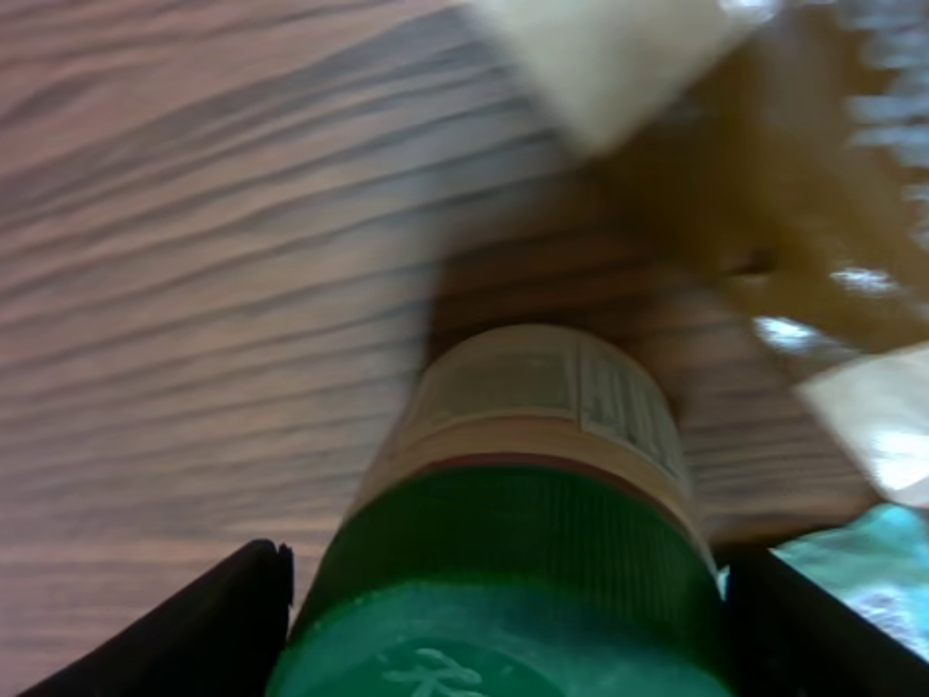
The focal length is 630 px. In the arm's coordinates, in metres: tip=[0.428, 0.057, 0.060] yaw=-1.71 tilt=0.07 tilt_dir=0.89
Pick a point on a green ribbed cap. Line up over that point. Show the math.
Green ribbed cap: pixel (513, 587)
Going straight down, the gripper lands at: (539, 386)
Error right in the picture ≈ 0.000 m
Error up in the picture ≈ 0.018 m (measured in the arm's xy plane; from this camera angle, the point appears below the landing spot)
Picture right, in the arm's axes = (cos(yaw), sin(yaw)) = (cos(-1.71), sin(-1.71)) = (-0.139, -0.990)
Picture up, in the arm's axes = (-sin(yaw), cos(yaw)) = (0.990, -0.139)
Move = error right × picture right + error up × picture up = 0.000 × (-0.139, -0.990) + 0.018 × (0.990, -0.139) = (0.018, -0.003) m
Target = tip + move = (0.428, 0.057) + (0.018, -0.003) = (0.446, 0.054) m
Length of the move = √(0.018² + (-0.003)²) = 0.018 m
Lined up before moving (within 0.02 m)? 0.018 < 0.02, so yes
